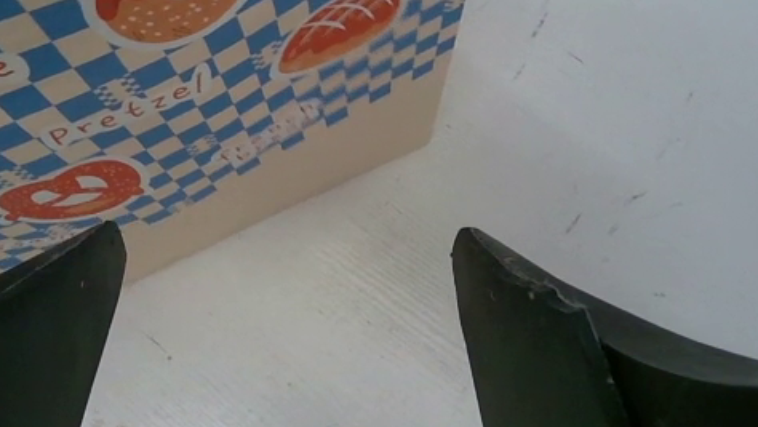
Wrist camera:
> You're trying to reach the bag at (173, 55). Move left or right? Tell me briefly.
Hmm, left.
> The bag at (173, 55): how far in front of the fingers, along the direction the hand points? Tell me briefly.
Close to 6.0 centimetres.
